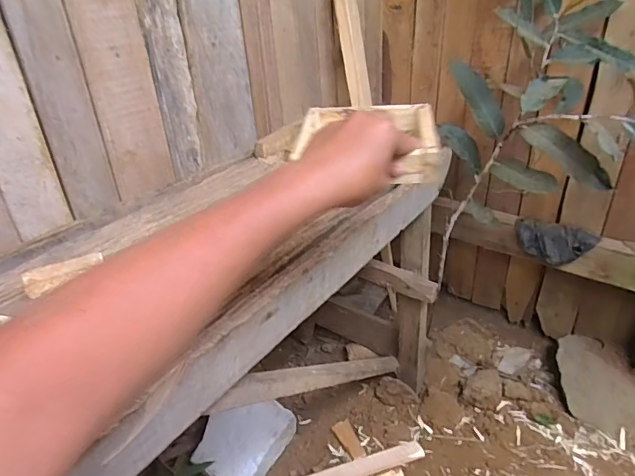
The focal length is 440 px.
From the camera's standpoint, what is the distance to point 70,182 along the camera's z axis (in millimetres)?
705

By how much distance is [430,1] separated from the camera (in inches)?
41.36

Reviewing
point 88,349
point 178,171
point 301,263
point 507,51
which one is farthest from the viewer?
point 507,51

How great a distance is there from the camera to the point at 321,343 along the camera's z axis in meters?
1.297

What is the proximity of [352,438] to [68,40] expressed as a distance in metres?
0.932

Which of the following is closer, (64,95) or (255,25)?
(64,95)

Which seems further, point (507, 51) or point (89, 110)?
point (507, 51)

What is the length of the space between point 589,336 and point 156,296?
4.046ft

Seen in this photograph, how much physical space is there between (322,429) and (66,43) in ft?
3.042

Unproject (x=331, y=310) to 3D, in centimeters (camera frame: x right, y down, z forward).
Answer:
(4.0, 20.0, 121.0)

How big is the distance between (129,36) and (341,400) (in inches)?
35.86

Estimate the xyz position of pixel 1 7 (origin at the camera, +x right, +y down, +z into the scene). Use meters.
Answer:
(-0.407, -0.298, 0.564)

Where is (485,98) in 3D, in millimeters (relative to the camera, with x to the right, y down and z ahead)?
(331, -275, 863)

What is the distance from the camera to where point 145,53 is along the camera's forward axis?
2.434 ft

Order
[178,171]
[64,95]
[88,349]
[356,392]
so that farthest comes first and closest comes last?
[356,392], [178,171], [64,95], [88,349]

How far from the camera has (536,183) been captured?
0.799 m

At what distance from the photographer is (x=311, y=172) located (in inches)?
13.72

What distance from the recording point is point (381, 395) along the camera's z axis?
1.074 m

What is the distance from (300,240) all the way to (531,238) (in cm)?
69.9

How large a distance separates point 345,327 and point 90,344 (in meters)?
0.994

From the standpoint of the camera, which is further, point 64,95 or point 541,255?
point 541,255

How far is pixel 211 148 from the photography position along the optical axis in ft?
2.997

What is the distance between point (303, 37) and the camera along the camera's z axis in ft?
3.457
